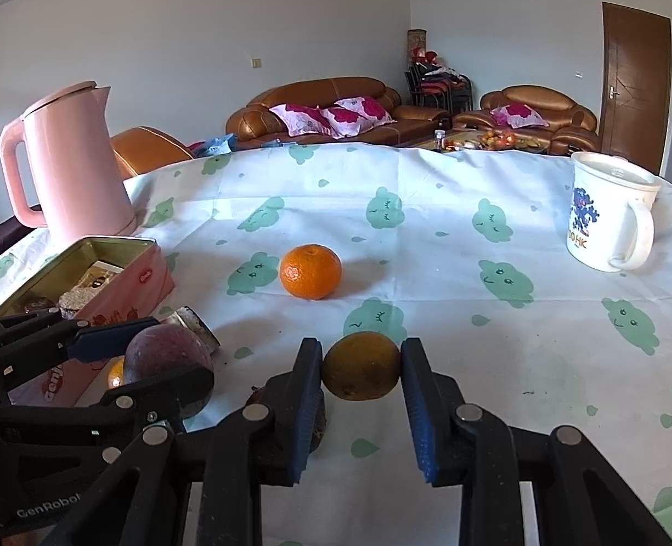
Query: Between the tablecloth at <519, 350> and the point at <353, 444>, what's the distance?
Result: 12.2 cm
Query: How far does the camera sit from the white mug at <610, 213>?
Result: 21.7 cm
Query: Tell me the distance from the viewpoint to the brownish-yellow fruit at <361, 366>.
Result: 11.1 cm
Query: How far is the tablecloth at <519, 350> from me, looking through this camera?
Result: 19.2 cm
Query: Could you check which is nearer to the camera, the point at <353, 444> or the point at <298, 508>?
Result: the point at <298, 508>
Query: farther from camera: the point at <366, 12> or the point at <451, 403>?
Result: the point at <366, 12>
